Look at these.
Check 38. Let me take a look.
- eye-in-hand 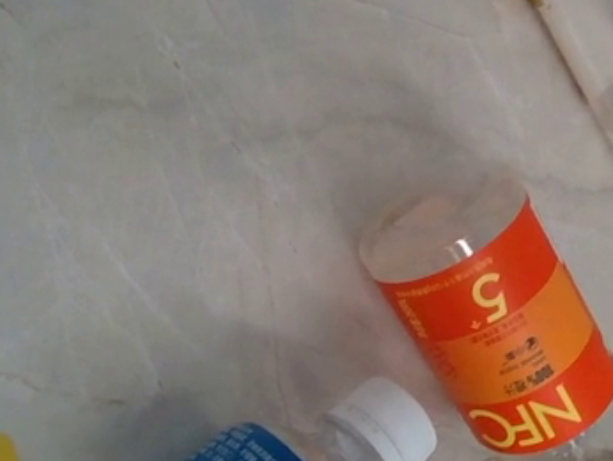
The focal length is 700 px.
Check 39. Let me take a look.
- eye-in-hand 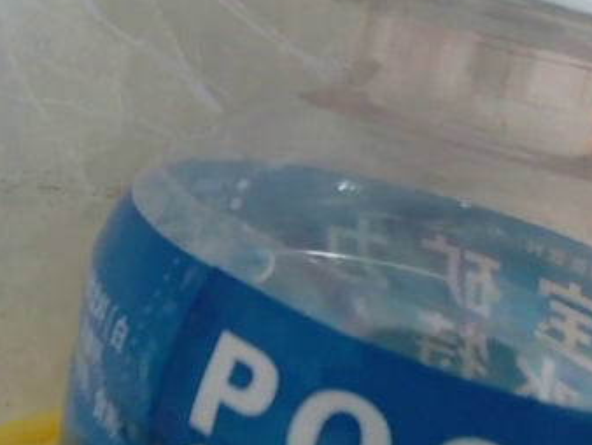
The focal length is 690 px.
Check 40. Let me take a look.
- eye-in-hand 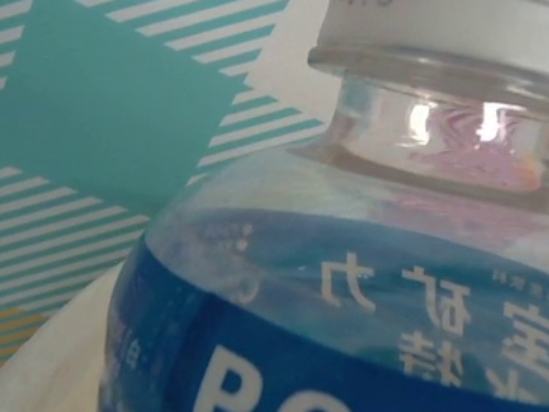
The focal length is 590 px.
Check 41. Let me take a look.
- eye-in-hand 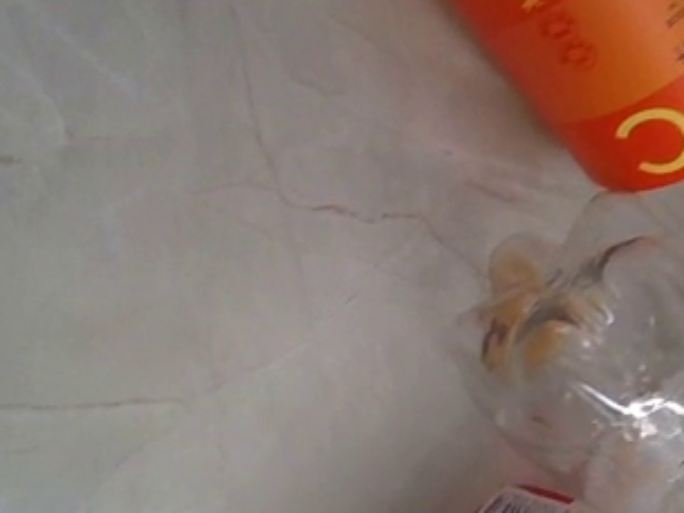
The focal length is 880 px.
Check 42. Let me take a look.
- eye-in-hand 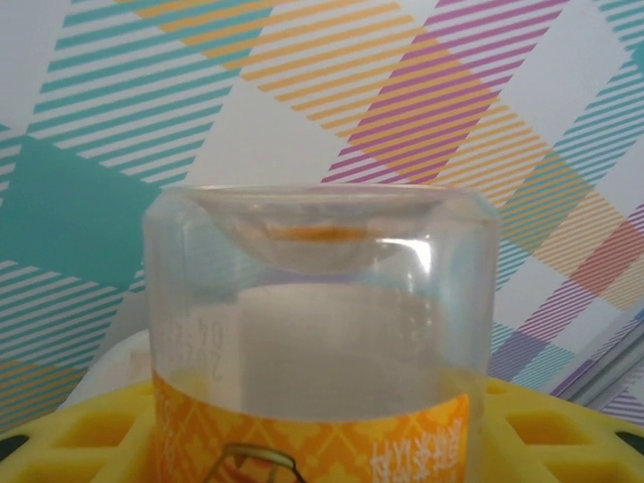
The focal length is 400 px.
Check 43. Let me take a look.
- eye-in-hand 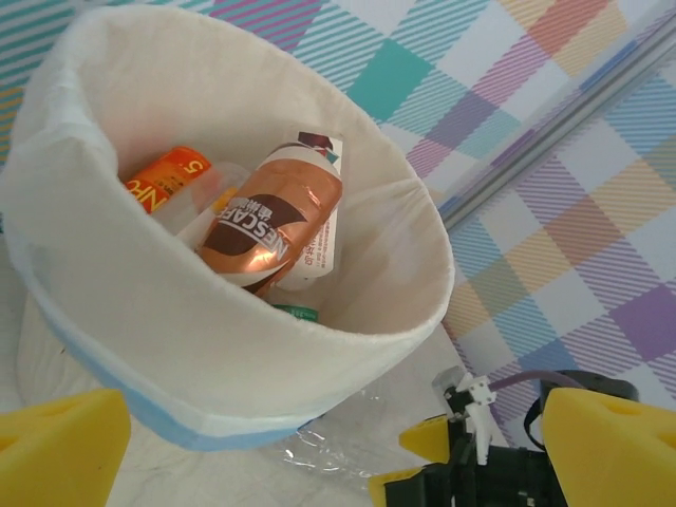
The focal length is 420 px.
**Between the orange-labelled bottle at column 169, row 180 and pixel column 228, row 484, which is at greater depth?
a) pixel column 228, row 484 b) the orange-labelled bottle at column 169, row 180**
a

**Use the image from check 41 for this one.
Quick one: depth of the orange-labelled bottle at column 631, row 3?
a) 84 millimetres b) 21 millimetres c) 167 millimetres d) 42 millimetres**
c

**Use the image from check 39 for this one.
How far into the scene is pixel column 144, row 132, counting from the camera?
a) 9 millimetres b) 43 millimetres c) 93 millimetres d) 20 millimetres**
c

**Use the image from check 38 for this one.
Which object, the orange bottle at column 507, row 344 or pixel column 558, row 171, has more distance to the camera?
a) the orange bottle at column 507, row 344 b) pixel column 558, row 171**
b

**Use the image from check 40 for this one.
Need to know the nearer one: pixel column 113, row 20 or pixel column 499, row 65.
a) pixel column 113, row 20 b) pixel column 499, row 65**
b

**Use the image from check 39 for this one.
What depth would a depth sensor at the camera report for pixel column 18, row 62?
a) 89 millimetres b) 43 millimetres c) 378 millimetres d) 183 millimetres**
a

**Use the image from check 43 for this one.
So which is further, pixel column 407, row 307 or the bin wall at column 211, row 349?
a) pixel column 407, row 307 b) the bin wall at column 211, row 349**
a

